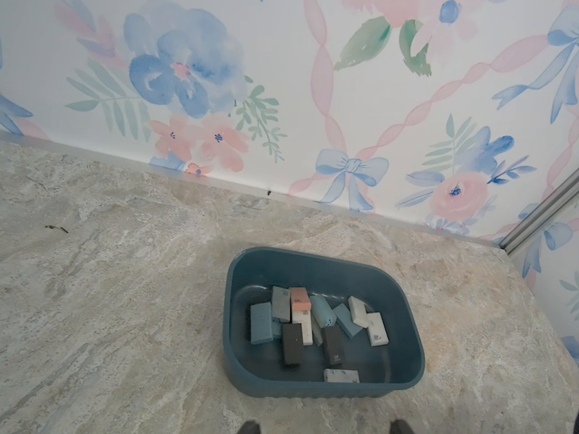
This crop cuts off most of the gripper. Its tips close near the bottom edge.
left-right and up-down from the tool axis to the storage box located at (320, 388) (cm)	left: 0.6, down: 17.0
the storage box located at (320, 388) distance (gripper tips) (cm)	23.5
